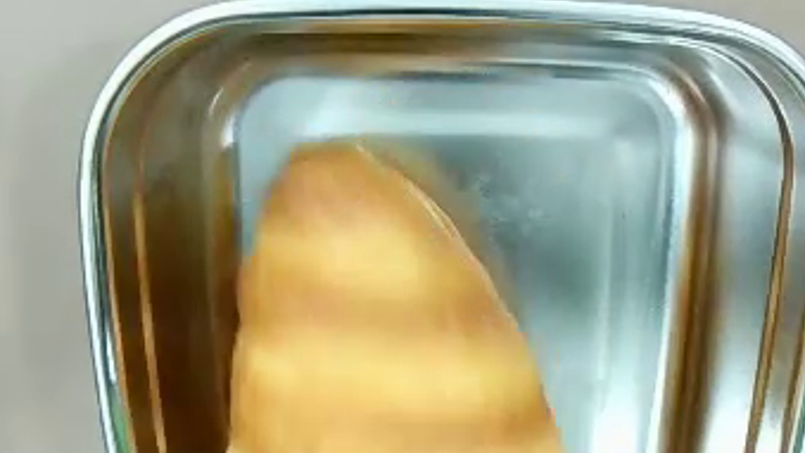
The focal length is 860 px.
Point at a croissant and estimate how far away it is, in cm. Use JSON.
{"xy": [397, 435], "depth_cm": 13.9}
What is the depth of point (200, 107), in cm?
16.8
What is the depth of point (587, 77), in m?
0.18
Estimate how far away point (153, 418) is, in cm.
15.0
